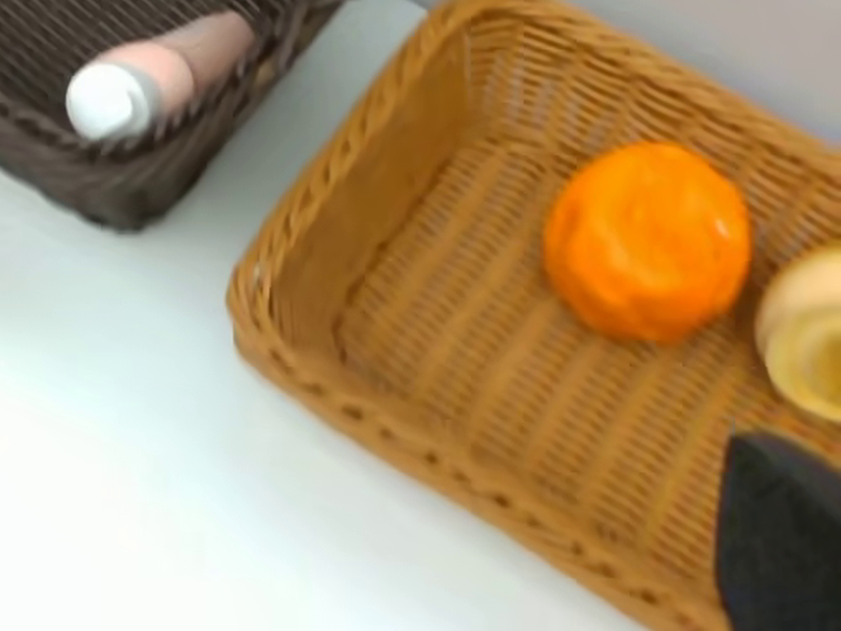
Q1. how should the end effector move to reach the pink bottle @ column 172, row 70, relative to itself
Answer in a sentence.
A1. The pink bottle @ column 172, row 70 is 4.9 cm to the left, 0.1 cm up and 22.4 cm forward.

